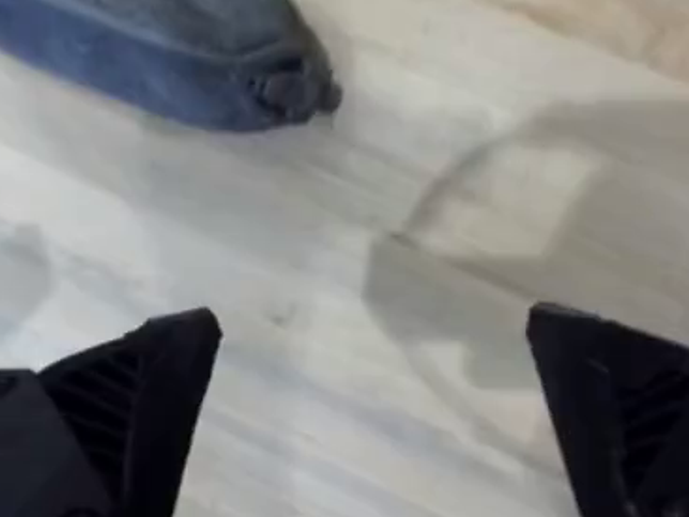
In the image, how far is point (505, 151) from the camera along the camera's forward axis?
1.215 ft

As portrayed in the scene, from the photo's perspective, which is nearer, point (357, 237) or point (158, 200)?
point (357, 237)

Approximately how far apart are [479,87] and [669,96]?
96mm

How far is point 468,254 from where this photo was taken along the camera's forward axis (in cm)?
38.4

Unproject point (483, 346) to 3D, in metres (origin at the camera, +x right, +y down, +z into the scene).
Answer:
(0.080, 0.051, 0.390)

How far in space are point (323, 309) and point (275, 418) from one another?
0.258 ft

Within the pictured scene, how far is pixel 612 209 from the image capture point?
0.361 metres

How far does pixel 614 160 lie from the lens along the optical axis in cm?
35.8

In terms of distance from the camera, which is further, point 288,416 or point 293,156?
point 288,416

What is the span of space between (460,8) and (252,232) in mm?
172

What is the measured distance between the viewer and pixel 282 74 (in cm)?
35.4

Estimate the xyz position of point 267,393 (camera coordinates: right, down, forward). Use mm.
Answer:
(-48, 84, 428)

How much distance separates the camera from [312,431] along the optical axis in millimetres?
424

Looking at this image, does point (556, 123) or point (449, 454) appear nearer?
point (556, 123)

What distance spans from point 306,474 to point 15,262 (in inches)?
9.21

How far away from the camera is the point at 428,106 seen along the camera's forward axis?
1.237 feet

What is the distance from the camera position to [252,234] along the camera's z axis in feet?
1.356

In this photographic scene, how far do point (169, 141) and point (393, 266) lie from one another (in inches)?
6.03

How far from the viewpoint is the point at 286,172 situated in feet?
1.320

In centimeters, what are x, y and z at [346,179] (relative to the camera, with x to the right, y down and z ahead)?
(0.1, -4.5, 39.4)

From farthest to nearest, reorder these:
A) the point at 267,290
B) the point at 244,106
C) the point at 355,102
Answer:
the point at 267,290 > the point at 355,102 > the point at 244,106

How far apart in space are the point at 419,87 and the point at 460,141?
0.122 feet

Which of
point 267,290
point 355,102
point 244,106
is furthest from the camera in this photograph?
point 267,290
